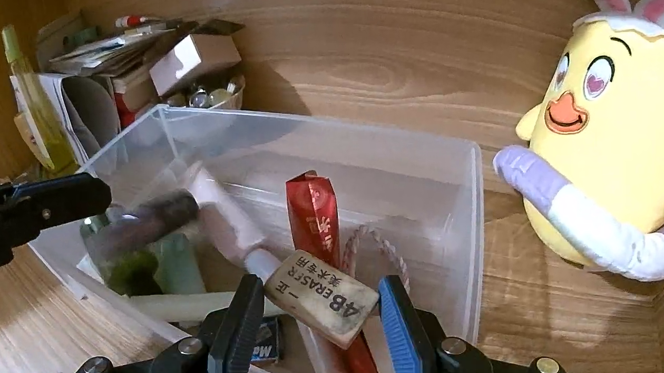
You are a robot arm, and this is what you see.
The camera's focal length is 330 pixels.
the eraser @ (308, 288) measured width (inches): 1
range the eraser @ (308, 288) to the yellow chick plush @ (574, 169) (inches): 6
